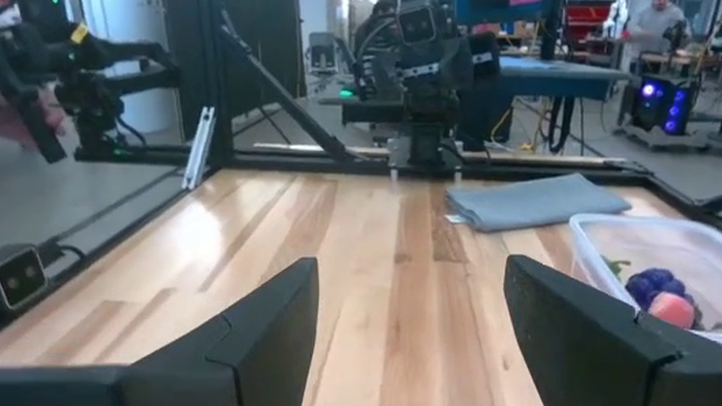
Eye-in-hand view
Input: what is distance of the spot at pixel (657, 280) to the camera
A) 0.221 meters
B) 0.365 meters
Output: B
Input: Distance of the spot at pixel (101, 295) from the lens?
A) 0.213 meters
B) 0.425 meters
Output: B
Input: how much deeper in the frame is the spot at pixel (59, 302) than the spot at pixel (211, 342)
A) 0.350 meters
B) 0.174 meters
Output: A
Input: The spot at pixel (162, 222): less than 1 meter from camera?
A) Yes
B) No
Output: A
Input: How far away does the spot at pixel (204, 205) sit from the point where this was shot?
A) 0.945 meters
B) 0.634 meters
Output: B
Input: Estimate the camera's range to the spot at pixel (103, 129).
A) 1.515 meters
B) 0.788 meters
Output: B
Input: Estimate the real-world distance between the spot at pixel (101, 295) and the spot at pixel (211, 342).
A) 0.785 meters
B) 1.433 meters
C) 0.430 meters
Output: C
